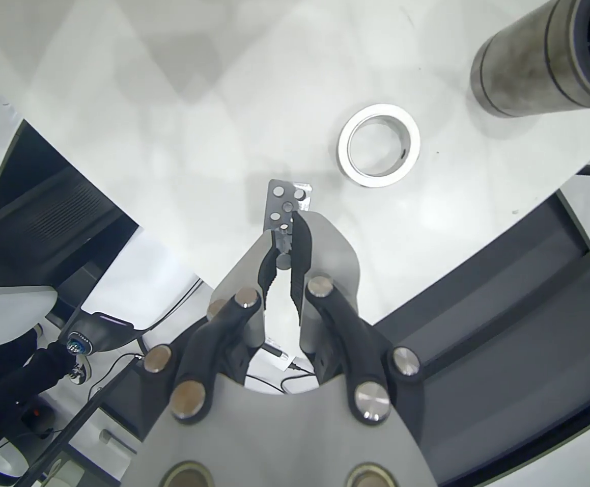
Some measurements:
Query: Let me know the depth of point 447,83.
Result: Approximately 0.138 meters
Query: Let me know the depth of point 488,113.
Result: Approximately 0.141 meters
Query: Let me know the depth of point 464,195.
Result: Approximately 0.159 meters
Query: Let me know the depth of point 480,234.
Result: Approximately 0.167 meters
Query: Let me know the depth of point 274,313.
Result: Approximately 0.207 meters
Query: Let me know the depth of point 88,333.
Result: Approximately 0.514 meters
